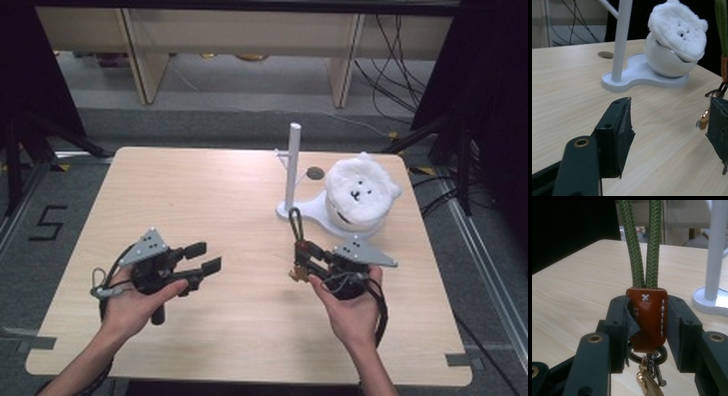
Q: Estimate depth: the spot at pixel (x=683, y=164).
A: 24.2 cm.
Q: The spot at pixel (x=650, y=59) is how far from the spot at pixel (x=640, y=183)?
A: 27.0 cm.
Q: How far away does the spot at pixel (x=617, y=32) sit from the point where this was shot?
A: 31.6 cm.
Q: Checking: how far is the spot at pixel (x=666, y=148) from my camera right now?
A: 26.2 cm.
